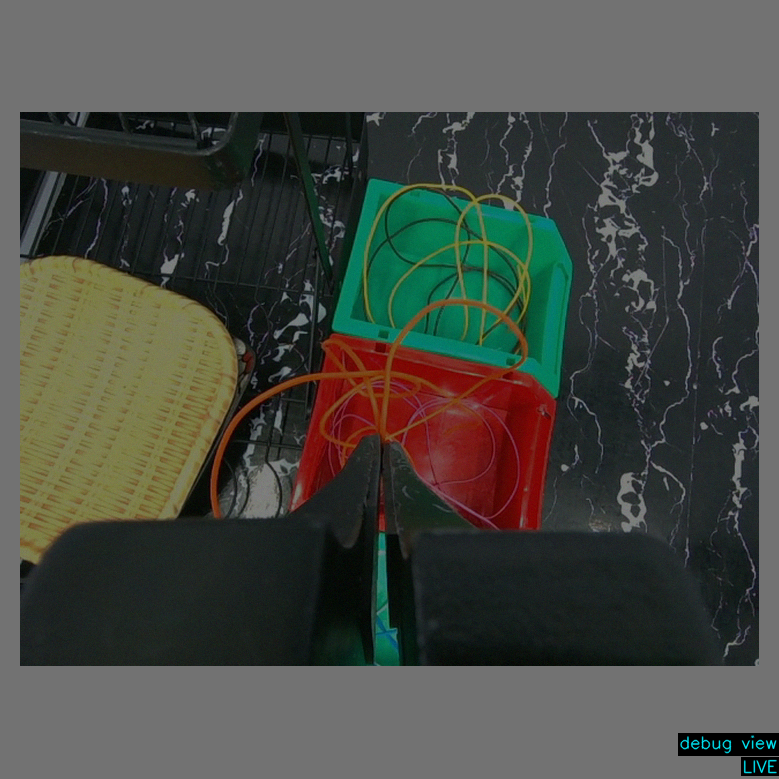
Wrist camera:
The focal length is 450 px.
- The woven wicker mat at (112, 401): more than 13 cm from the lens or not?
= Yes
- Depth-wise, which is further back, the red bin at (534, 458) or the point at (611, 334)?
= point at (611, 334)
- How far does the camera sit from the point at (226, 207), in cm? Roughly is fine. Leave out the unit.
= 40
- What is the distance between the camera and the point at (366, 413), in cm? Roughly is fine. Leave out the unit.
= 37
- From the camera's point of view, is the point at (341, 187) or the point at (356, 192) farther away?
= point at (341, 187)
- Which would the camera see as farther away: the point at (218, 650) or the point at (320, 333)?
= point at (320, 333)
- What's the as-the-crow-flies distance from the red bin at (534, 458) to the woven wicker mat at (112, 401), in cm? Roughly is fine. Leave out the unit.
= 31
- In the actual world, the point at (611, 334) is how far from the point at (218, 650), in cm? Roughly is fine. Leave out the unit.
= 44
